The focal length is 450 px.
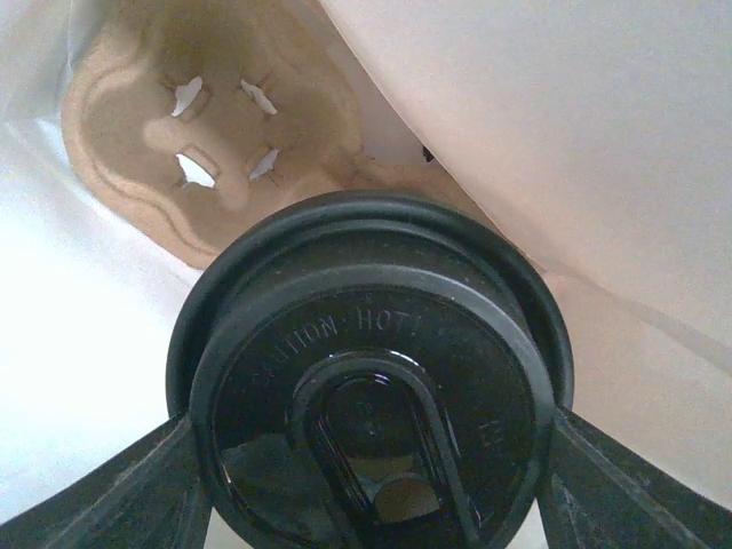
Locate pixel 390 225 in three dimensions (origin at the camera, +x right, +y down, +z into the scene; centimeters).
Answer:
(0.6, -1.0, 9.2)

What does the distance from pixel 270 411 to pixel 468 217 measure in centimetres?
5.5

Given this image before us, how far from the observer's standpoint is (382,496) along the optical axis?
0.287ft

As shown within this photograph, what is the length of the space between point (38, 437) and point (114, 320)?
0.164 ft

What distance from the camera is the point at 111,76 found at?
5.57 inches

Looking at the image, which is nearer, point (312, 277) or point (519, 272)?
point (312, 277)

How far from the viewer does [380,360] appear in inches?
3.10

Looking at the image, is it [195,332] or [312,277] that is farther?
[195,332]

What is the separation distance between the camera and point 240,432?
0.255 ft

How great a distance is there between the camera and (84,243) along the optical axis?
0.19 metres

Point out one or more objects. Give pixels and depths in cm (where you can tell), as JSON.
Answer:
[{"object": "black lid", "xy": [372, 434], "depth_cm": 8.5}, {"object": "moulded-pulp carrier", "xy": [217, 127]}]

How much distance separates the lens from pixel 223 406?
84 millimetres

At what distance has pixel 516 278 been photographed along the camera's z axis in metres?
0.10

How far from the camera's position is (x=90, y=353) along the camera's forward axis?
179 millimetres

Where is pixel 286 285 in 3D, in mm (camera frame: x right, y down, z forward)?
(-13, 2, 77)

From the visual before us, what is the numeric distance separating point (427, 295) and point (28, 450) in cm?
16.6

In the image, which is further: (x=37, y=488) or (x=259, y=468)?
(x=37, y=488)

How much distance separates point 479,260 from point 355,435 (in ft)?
0.14
